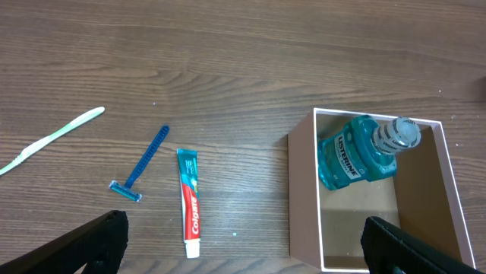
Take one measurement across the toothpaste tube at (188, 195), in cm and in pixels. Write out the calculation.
Actual size ≈ 14.4 cm
Edge pixels: (186, 149), (192, 257)
Size in pixels = √((192 - 186)² + (257 - 149)²) = 108 px
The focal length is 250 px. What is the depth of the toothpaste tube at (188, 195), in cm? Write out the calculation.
Distance = focal length × actual size / size in pixels = 250 × 14.4 / 108 = 33.3 cm
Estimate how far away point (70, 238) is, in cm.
6.8
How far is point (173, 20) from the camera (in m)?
0.441
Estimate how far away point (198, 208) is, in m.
0.332
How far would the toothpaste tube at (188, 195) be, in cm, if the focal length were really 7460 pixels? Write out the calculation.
Distance = focal length × actual size / size in pixels = 7460 × 14.4 / 108 = 994.7 cm
